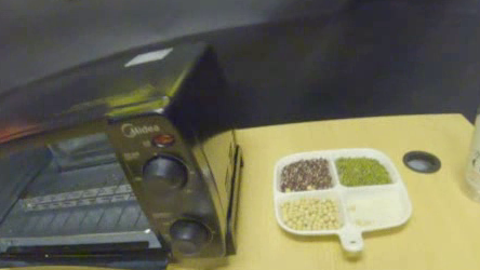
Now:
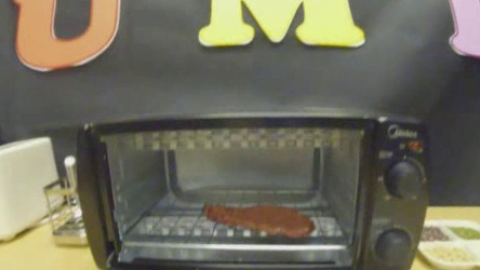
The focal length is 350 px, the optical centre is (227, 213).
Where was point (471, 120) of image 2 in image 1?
[406, 16]
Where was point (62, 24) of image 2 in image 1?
out of view
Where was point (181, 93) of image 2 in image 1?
[58, 47]
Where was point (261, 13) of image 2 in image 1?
out of view
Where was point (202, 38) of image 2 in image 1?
out of view
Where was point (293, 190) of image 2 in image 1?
hidden
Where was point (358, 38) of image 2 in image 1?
out of view
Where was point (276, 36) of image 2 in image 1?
out of view
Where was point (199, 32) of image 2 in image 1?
out of view
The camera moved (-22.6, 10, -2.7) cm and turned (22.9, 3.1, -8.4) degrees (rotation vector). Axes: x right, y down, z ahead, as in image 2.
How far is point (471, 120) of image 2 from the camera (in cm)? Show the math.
In image 1: (406, 16)
Lens distortion: too large to triangulate
Depth ≈ 62.7 cm
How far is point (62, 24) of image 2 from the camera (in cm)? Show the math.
In image 1: out of view, so can't triangulate
Depth ≈ 60.8 cm
